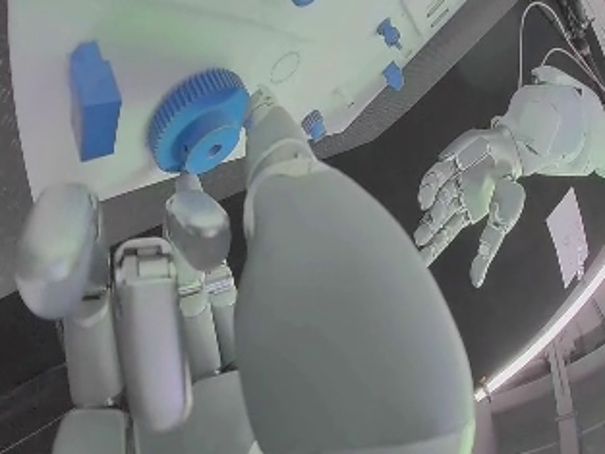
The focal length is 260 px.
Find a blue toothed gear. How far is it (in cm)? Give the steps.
Location: (198, 122)
Edge pixels: (158, 163), (240, 81)
Size in pixels = √((240 − 158)² + (163 − 81)²) = 116 px
Actual size ≈ 5.5 cm
Depth = focal length × actual size ÷ size in pixels = 260 × 5.5 ÷ 116 = 12.3 cm
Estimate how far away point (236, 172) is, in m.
0.272
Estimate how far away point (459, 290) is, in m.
0.939
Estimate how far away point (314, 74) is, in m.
0.192
